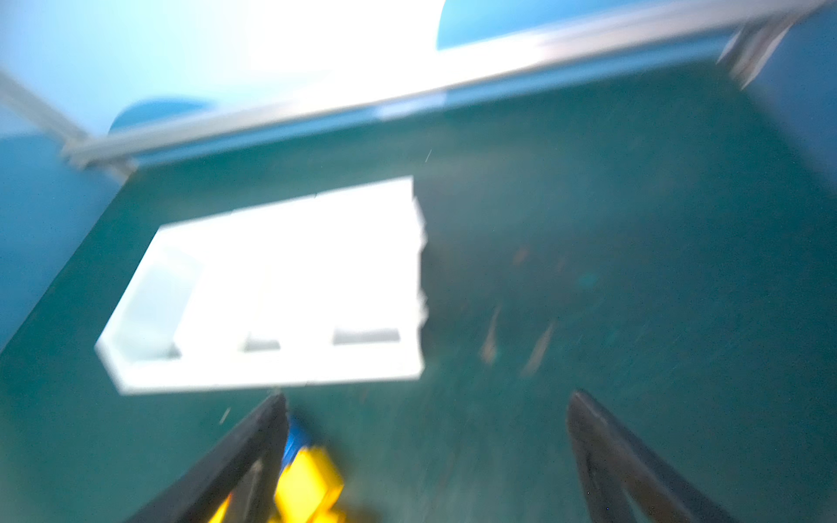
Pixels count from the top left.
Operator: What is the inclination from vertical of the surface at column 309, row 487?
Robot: ~86°
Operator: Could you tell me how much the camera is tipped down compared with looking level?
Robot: ~59°
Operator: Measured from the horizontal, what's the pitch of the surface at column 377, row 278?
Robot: ~2°
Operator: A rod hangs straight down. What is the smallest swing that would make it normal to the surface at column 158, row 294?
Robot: ~86°
